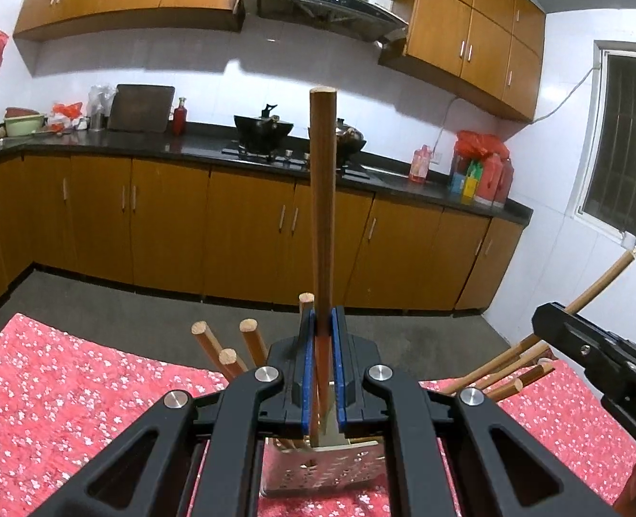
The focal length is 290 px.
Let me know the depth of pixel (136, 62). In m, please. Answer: 1.26
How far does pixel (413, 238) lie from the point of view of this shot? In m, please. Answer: 1.50
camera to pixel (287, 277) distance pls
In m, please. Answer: 1.46
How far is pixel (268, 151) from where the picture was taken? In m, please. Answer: 1.38
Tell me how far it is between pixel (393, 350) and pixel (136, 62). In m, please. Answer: 2.26
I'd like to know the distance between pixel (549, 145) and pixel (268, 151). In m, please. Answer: 1.80
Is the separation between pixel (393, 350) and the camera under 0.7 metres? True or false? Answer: False.
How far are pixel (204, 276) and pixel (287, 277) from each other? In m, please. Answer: 0.42
